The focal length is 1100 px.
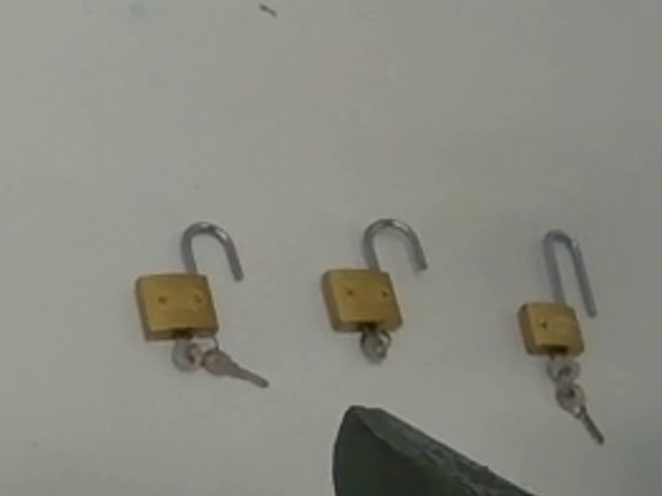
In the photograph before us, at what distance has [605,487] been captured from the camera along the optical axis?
0.590 metres

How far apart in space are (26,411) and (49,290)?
0.067 meters

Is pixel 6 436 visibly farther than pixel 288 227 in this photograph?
No

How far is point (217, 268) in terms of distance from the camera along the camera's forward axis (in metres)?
0.570

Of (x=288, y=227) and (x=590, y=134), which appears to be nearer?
(x=288, y=227)

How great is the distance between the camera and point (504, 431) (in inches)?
23.02

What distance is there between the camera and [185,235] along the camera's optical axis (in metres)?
0.573

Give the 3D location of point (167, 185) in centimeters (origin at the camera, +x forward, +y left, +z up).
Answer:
(58.6, 8.8, 3.4)

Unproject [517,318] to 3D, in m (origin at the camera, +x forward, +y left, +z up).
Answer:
(0.628, -0.095, -0.039)

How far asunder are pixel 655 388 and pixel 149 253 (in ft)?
0.924

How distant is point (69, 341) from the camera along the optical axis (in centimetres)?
51.2

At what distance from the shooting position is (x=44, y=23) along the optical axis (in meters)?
0.614

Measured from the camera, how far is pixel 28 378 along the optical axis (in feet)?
1.620

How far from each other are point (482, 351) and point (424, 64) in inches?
7.82

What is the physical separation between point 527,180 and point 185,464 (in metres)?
0.292

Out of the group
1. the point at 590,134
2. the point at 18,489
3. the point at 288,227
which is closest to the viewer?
the point at 18,489

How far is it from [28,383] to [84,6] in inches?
9.79

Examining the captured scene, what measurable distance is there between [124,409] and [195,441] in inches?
1.44

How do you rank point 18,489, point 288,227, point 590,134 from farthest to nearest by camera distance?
point 590,134, point 288,227, point 18,489

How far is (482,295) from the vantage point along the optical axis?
628 millimetres

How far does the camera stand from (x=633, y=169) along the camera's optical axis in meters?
0.728

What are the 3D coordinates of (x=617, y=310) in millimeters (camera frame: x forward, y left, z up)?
(659, -151, -36)
